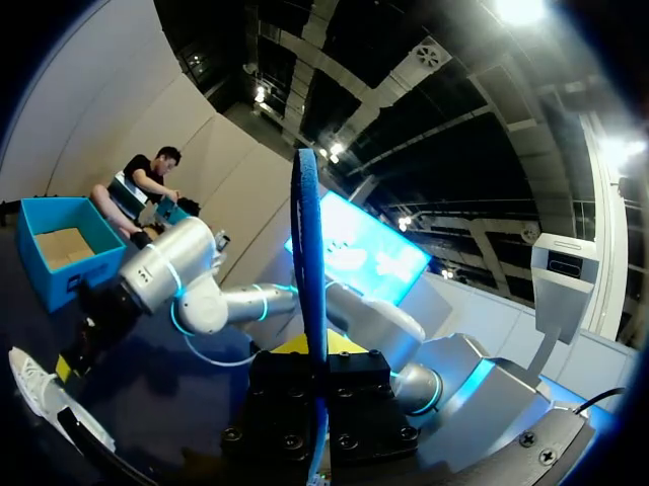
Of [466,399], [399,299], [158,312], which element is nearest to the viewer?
[466,399]

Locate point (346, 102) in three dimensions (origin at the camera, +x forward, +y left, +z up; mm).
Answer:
(3810, -503, 3113)

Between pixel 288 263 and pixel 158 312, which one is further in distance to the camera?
pixel 288 263

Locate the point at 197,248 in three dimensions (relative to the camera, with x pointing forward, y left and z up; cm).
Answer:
(32.6, 21.7, -0.1)

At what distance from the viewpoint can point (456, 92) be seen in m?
2.077

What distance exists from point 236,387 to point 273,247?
1587mm

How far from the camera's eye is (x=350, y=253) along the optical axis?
5.405 ft

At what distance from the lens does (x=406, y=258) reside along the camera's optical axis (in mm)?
1485

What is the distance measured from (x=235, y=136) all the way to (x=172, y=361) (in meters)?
2.448

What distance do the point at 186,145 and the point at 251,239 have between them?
59.45 inches

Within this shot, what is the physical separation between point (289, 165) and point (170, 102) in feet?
5.242

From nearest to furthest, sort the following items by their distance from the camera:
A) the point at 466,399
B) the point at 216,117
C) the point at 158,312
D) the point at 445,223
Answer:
the point at 466,399
the point at 158,312
the point at 216,117
the point at 445,223

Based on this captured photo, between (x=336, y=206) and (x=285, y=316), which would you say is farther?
(x=285, y=316)

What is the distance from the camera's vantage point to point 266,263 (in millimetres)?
2077

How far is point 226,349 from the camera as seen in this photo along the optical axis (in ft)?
2.470

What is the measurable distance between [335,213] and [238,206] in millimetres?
1055

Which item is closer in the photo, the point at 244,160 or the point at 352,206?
the point at 352,206

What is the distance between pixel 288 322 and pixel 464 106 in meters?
3.882

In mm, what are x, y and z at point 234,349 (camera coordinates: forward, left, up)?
(800, 381, -442)

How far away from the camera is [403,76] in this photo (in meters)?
2.385

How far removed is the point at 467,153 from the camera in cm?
295.5

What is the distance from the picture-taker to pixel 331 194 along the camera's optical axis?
184.1cm

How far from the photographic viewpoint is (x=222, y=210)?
2104 mm
